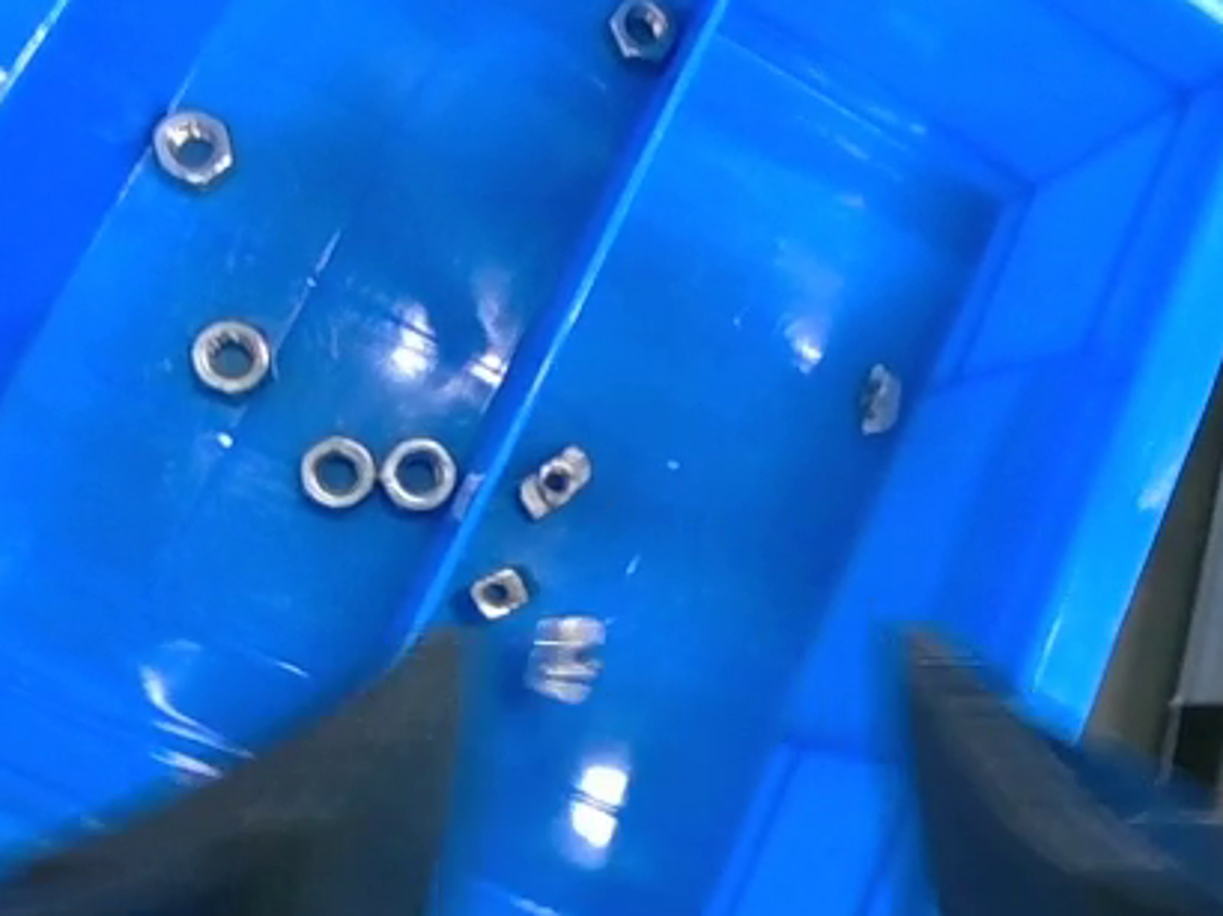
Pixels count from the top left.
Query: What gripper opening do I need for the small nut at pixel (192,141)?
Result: 1.5cm
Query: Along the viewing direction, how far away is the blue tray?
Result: 24.3cm
